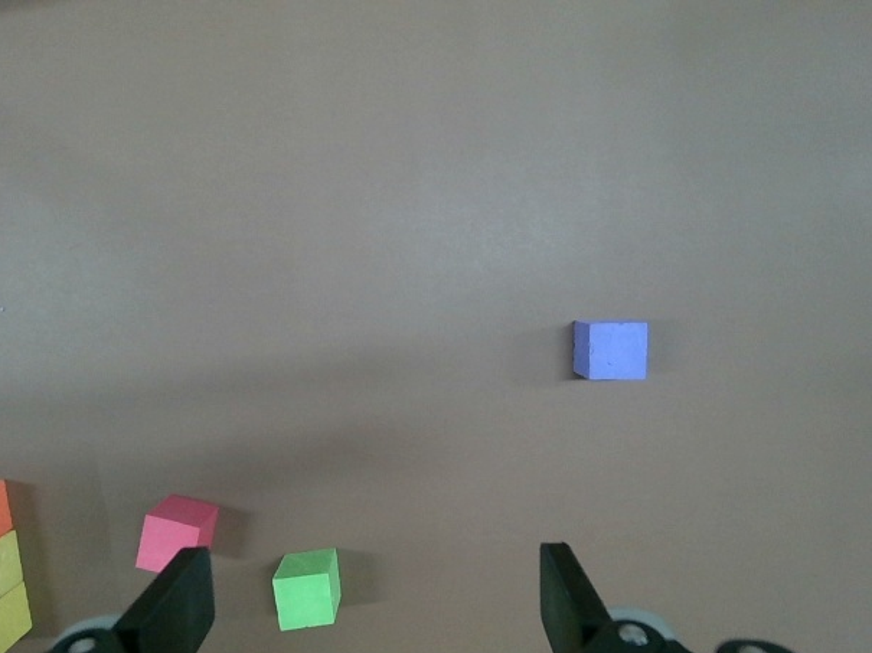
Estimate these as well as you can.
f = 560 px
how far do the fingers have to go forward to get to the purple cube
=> approximately 0.397 m
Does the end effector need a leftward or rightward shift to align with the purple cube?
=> right
